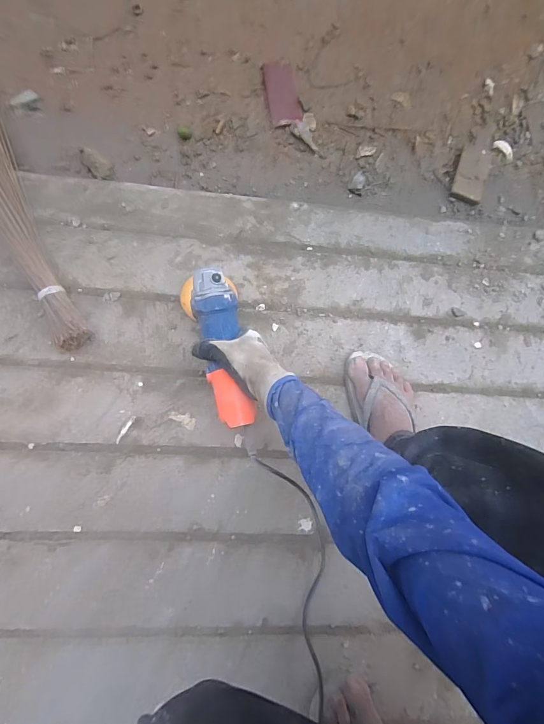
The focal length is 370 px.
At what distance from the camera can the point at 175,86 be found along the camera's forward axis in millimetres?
705

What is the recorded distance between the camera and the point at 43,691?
486 millimetres

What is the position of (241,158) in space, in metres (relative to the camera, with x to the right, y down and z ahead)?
(-0.059, -0.398, 0.725)

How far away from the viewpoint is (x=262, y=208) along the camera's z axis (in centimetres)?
70.1

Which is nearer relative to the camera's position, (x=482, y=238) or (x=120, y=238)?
(x=120, y=238)

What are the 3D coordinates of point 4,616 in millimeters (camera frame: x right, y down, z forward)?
(-358, 342, 498)

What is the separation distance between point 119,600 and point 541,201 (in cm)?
107.6

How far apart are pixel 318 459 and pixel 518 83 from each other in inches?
36.48

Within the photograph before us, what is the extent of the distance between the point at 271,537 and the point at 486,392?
45.5cm

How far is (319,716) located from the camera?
507 mm

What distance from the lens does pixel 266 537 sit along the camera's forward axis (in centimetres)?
57.0

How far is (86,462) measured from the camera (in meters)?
0.56

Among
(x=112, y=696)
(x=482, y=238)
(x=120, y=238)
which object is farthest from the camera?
(x=482, y=238)

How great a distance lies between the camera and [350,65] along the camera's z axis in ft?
2.43

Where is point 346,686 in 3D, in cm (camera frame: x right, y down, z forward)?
(10.4, 45.5, 52.0)

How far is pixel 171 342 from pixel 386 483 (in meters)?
0.42

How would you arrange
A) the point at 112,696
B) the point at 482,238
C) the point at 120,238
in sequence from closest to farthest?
the point at 112,696, the point at 120,238, the point at 482,238

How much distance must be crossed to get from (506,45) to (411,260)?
0.53 m

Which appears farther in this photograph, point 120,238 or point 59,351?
point 120,238

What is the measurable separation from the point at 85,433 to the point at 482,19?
3.650 feet

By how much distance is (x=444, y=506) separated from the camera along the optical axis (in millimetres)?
307

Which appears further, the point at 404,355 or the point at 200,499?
the point at 404,355

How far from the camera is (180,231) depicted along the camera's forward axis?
66.4 centimetres
